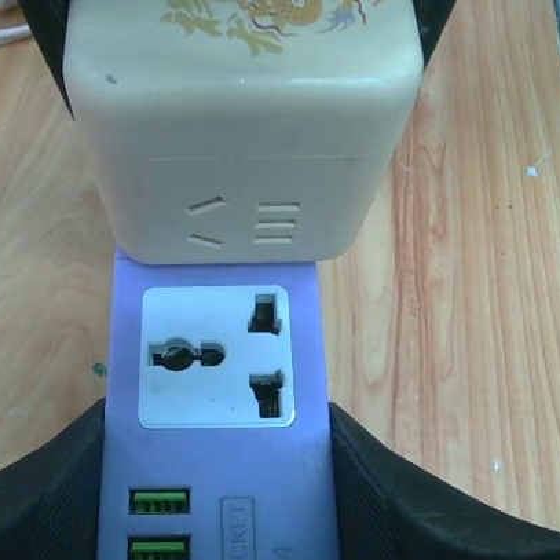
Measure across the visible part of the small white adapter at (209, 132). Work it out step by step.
True size ≈ 5.1 cm
Endpoints: (81, 132), (402, 132)
Size in the image = 402 − 81 = 321 px
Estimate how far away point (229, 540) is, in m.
0.114
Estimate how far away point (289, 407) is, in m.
0.125
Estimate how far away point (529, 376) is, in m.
0.178
